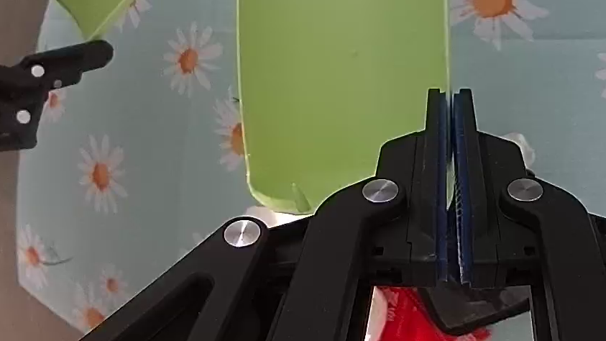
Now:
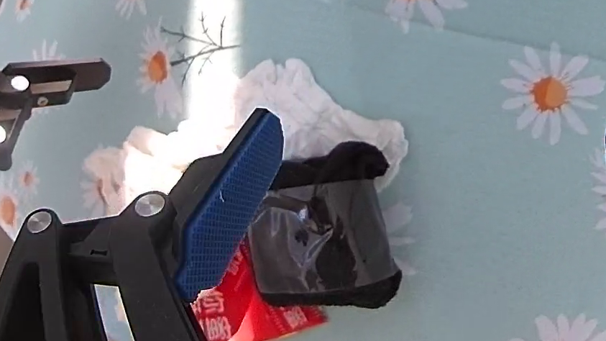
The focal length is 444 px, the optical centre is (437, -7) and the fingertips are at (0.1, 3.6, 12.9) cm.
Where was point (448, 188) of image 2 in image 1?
[575, 180]
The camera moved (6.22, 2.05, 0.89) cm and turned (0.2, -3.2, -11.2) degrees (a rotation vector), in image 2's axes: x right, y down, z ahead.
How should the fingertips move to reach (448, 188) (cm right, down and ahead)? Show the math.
Same point in image 1: (575, 180)
Lens distortion: too large to triangulate
Estimated depth ≈ 21.3 cm
Right of the camera ≈ 0.6 cm
Down from the camera ≈ 10.1 cm
Offset = (right, down, depth) - fingertips = (0.6, 10.1, 21.3) - (0.1, 3.6, 12.9) = (0.5, 6.5, 8.4) cm
Between the fingers? no
